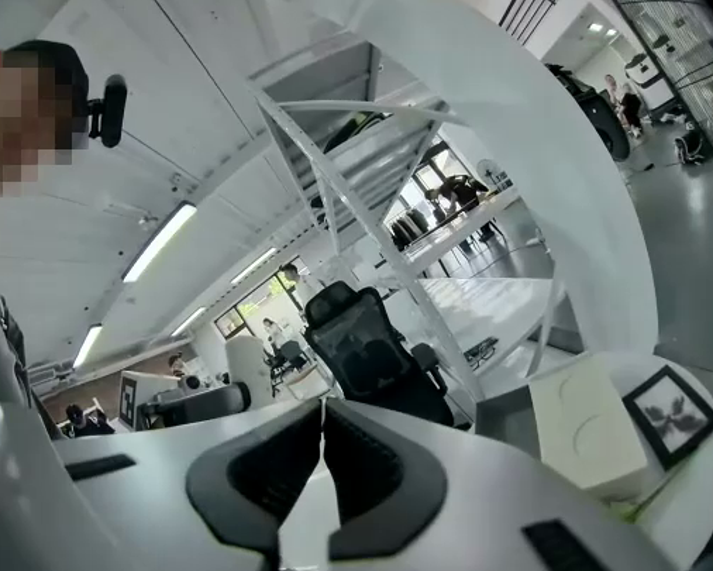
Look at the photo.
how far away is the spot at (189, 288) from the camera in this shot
340.9 cm.
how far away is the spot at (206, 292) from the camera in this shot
365.0 cm.
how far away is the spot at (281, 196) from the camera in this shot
330.9 cm.
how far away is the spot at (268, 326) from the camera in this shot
394.8 cm.
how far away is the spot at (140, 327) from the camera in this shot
294.8 cm.
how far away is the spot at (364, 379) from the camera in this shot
117.7 cm.
